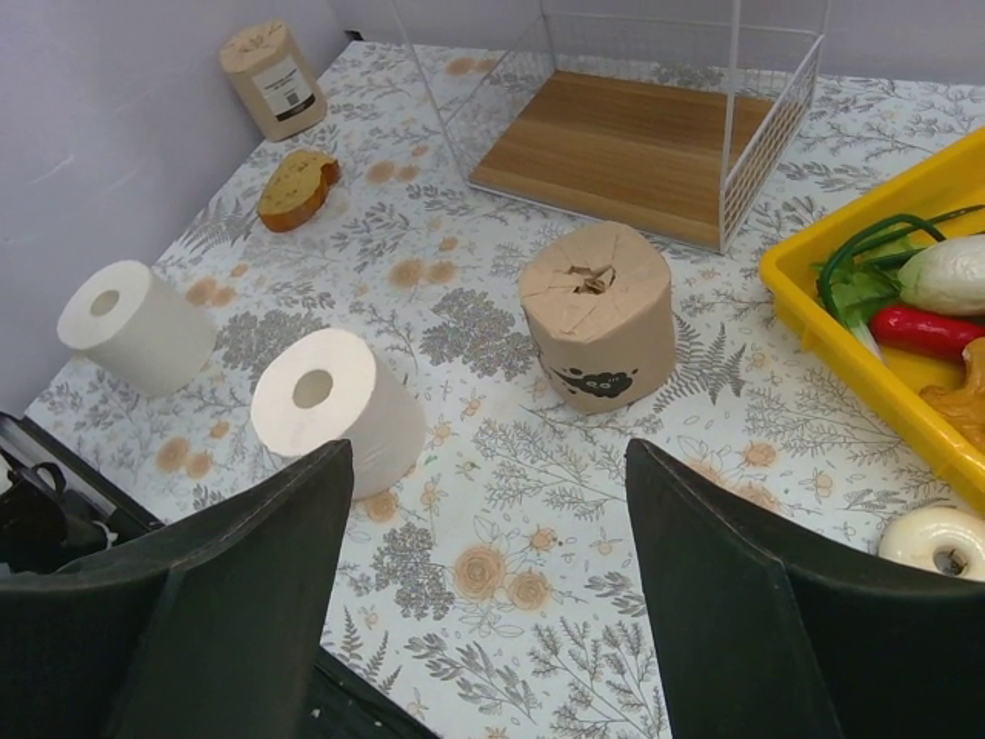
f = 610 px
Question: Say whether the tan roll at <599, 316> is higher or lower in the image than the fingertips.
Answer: higher

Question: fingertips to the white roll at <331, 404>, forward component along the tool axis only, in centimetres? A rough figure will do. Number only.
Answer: 19

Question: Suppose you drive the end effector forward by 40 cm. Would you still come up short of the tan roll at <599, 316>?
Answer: no

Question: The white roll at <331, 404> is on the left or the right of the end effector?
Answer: left

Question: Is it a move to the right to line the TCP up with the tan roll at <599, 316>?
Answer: yes

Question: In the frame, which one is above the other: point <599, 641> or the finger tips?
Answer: the finger tips

